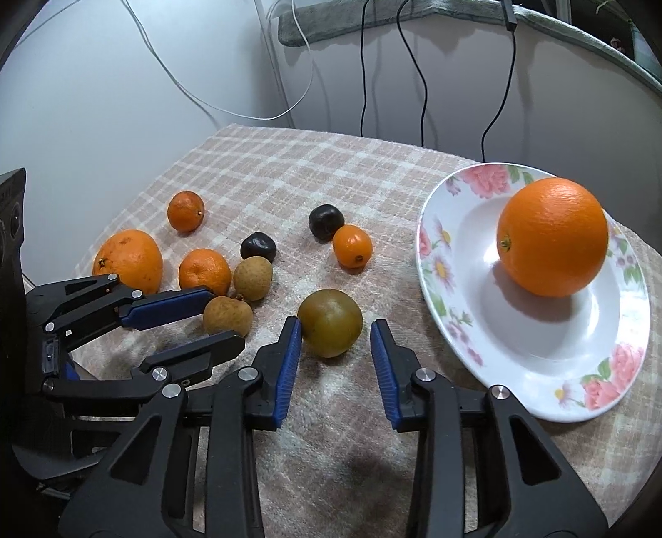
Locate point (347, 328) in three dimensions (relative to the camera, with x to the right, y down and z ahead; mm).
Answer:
(7, 27, 114)

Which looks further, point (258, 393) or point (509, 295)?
point (509, 295)

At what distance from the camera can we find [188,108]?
0.325m

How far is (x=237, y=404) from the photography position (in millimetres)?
62

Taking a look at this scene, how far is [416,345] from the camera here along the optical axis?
0.408ft

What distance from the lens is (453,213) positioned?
0.141 meters

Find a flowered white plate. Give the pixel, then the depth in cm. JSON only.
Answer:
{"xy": [540, 356], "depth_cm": 9.6}

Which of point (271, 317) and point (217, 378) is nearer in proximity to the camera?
point (217, 378)

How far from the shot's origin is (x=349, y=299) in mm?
123

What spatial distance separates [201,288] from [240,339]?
43 millimetres

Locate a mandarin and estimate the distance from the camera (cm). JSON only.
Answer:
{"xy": [205, 271], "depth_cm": 14.5}

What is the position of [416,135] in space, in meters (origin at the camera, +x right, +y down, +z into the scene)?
(0.154, -0.239, 0.400)

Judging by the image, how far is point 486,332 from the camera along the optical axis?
0.104 meters

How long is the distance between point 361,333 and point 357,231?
0.197 feet

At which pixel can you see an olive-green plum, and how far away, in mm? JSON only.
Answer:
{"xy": [330, 323], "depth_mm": 112}

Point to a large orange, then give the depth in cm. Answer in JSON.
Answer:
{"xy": [552, 237], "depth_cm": 8.2}

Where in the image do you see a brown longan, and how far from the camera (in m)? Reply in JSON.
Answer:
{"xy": [227, 317], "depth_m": 0.130}

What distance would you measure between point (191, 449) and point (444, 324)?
0.102 m

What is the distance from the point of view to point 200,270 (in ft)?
0.472

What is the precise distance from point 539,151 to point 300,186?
1.229 ft

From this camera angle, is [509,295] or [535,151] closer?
[509,295]

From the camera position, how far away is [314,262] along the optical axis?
0.170 m
